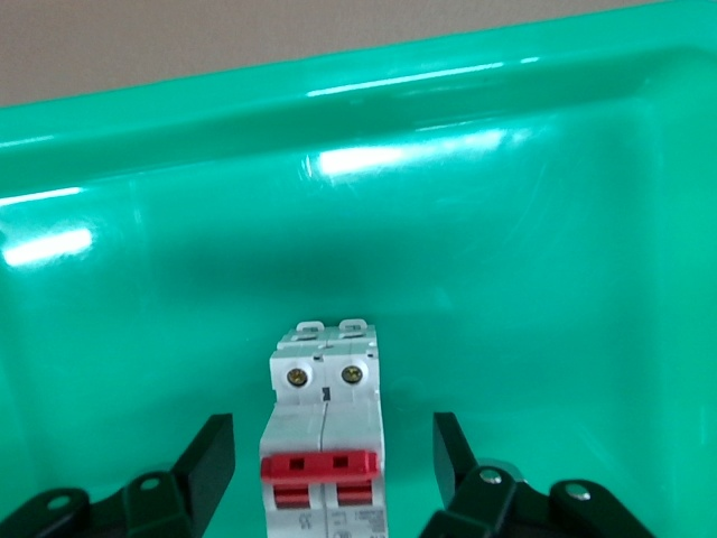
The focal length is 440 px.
How far to the side of the end effector does the breaker at pixel <323, 430> lie?
Answer:
1 mm left
From this vantage point, how far off is the breaker at pixel <323, 430>?
1) 130 mm
2) 89 mm
3) 60 mm
Answer:
1) 130 mm
